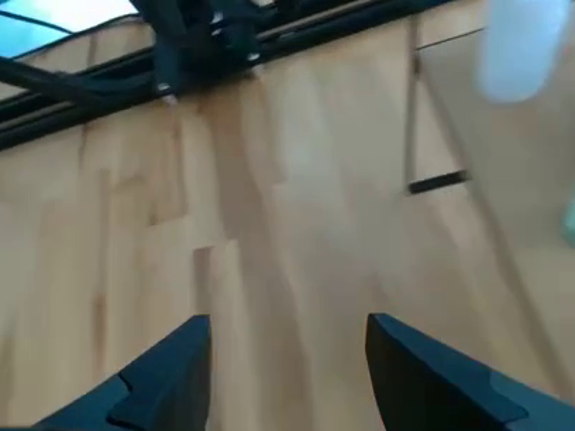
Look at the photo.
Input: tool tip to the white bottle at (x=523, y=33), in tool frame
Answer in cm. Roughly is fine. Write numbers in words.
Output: Right eleven centimetres, then up eight centimetres, then forward thirteen centimetres
